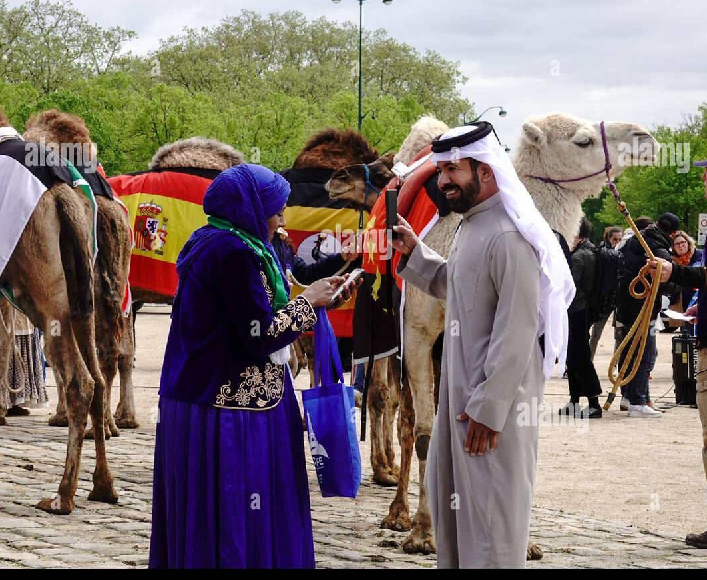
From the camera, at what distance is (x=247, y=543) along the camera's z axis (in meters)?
4.65

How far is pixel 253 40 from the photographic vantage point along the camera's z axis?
63.4 m

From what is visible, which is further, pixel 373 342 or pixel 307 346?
pixel 307 346

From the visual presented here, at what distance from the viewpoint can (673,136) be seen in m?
50.7

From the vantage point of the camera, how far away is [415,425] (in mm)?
6652

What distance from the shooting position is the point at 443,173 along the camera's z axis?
4606 mm

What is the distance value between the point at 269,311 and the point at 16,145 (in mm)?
3942

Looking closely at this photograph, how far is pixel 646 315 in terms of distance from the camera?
6436mm

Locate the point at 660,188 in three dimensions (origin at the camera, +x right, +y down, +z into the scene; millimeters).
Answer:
(14448, -4785, 51994)

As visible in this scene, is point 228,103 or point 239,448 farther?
point 228,103

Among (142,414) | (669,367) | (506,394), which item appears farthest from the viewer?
(669,367)

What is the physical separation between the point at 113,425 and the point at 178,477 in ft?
20.6

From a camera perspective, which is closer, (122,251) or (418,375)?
(418,375)

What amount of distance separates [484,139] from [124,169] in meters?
33.1

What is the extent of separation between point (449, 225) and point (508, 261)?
2489 millimetres

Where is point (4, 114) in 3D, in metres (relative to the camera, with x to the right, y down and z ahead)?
(-2.78, -1.40, 8.78)

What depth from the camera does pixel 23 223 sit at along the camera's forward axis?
7.39 metres

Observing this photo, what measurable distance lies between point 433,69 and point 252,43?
10453 millimetres

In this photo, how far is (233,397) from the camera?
4669mm

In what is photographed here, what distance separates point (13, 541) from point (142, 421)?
207 inches

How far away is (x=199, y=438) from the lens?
4648 mm

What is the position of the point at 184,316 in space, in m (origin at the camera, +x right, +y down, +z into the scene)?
(-0.72, 0.11, 4.71)

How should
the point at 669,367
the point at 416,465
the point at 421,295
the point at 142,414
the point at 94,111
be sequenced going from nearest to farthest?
the point at 421,295
the point at 416,465
the point at 142,414
the point at 669,367
the point at 94,111
